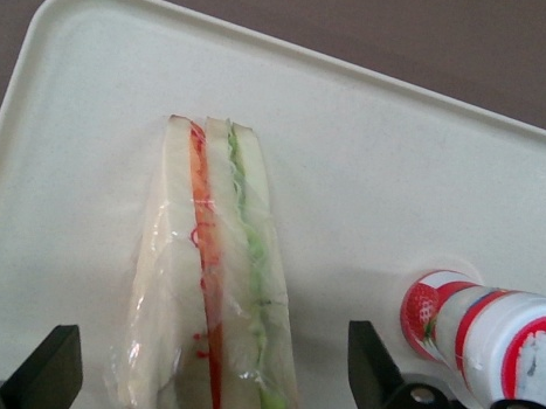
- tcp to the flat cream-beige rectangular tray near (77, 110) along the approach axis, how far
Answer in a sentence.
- The axial distance from the jaws to the flat cream-beige rectangular tray near (77, 110) is 8.5 centimetres.
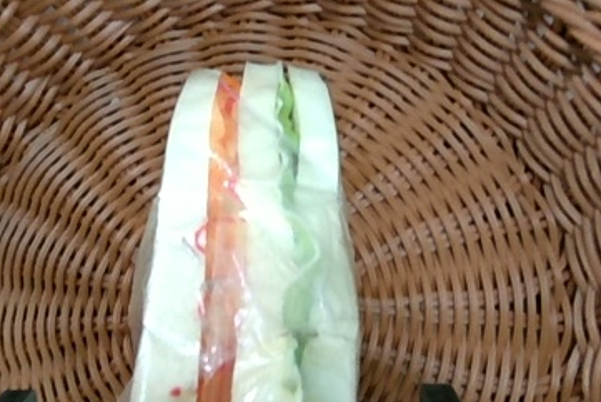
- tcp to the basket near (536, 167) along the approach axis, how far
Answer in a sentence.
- The axial distance from the jaws to the basket near (536, 167) is 6.2 centimetres.
